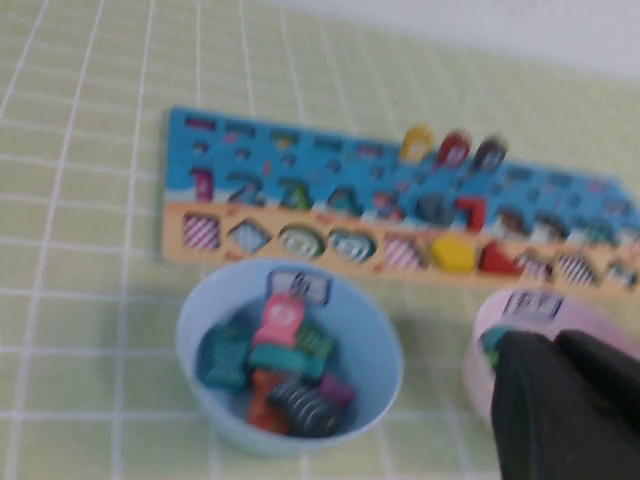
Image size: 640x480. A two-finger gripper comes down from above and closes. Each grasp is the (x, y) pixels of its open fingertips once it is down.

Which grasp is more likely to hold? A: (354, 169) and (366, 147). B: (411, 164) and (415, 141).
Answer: B

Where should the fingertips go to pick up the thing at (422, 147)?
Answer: [[386, 133], [440, 170]]

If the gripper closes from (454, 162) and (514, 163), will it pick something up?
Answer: No

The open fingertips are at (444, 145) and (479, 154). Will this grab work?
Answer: No

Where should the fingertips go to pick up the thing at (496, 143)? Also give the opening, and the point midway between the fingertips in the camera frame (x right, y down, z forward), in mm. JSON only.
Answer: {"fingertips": [[463, 152], [508, 174]], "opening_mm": 46, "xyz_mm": [153, -77, 567]}

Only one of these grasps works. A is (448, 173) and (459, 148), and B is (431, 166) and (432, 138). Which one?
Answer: A

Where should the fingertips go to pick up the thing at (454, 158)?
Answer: [[430, 150], [470, 166]]

